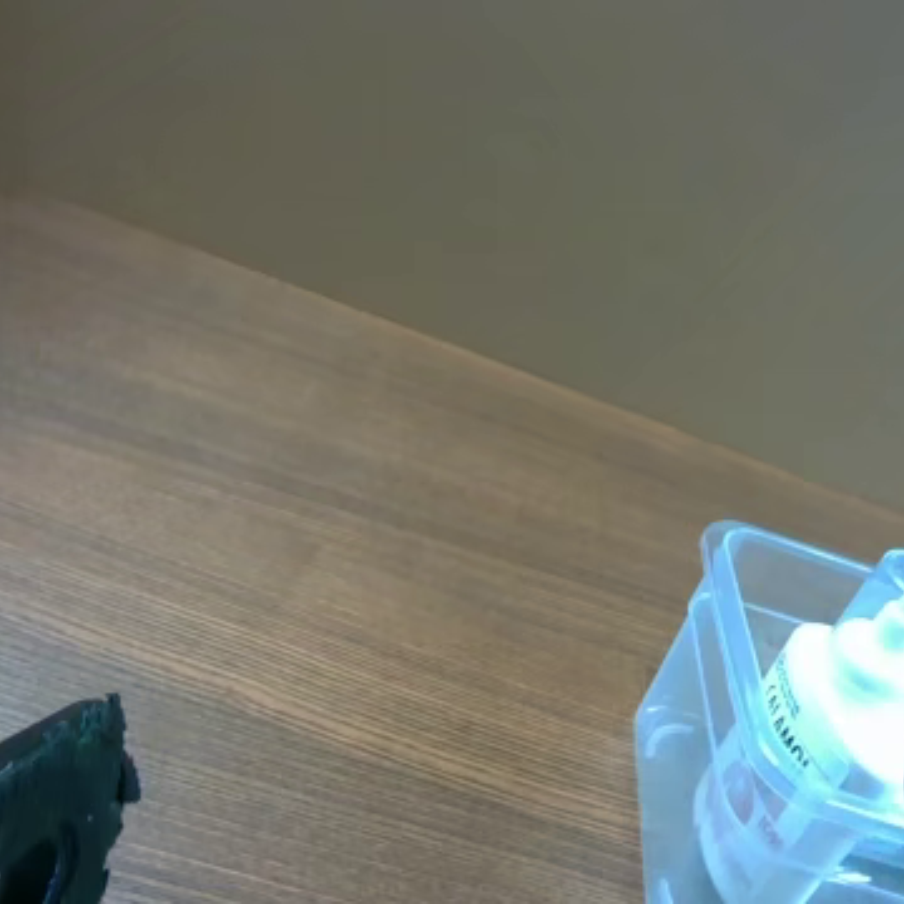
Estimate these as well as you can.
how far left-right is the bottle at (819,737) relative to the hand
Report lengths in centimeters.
right by 8.7
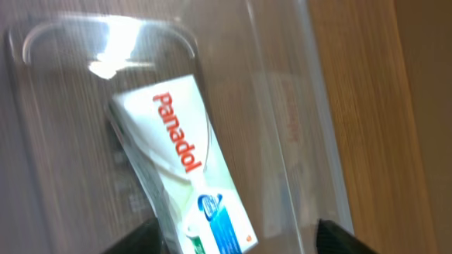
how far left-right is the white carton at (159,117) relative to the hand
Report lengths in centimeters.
left by 5.1
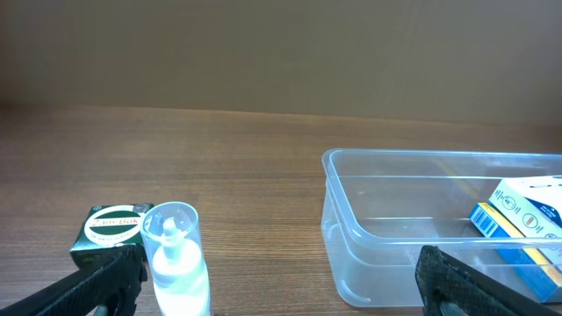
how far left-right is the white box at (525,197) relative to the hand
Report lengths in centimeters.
right by 26.1
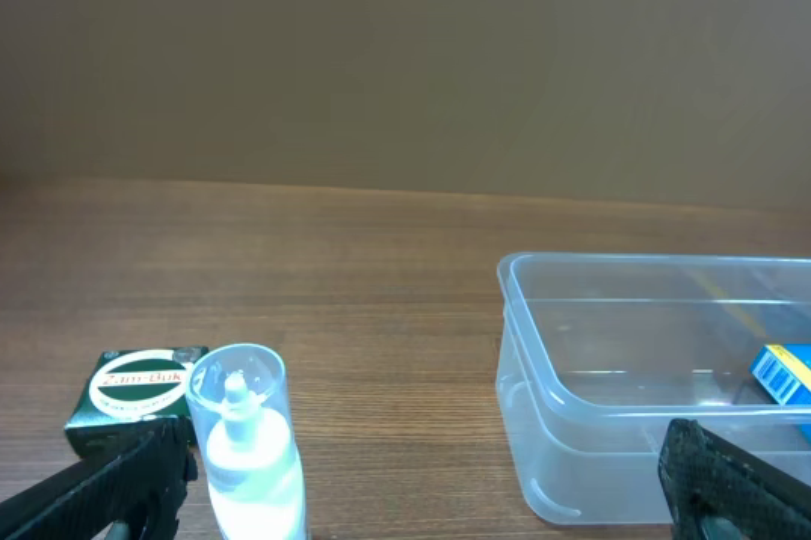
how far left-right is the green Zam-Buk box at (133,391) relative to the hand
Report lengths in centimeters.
left by 17.0
